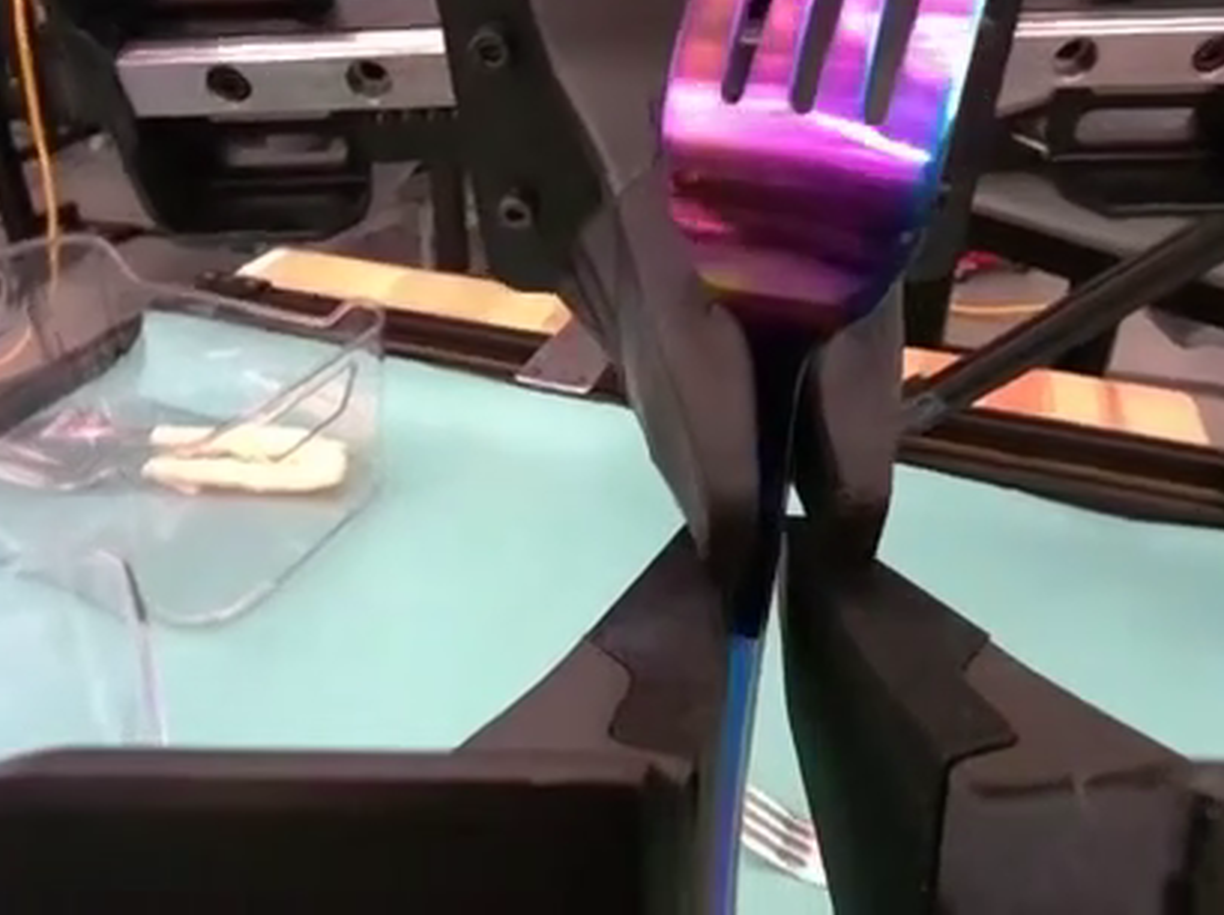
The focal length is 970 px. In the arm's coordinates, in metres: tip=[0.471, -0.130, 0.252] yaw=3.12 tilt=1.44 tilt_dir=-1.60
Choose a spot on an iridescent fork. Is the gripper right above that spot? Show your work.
Iridescent fork: at (845, 139)
Spot straight below the gripper: (747, 556)
Error right in the picture ≈ 0.002 m
Error up in the picture ≈ -0.006 m, ignoring height (the point only appears above the landing spot because of the viewpoint)
Picture right, in the arm's axes = (cos(yaw), sin(yaw)) = (cos(3.12), sin(3.12)) = (-1.000, 0.022)
Picture up, in the arm's axes = (-sin(yaw), cos(yaw)) = (-0.022, -1.000)
Move = error right × picture right + error up × picture up = 0.002 × (-1.000, 0.022) + (-0.006) × (-0.022, -1.000) = (-0.002, 0.006) m
New position = tip + move = (0.471, -0.130) + (-0.002, 0.006) = (0.469, -0.124) m
Distance to move = √((-0.002)² + 0.006²) = 0.006 m
Lined up (within 0.02 m)? 0.006 < 0.02, so yes
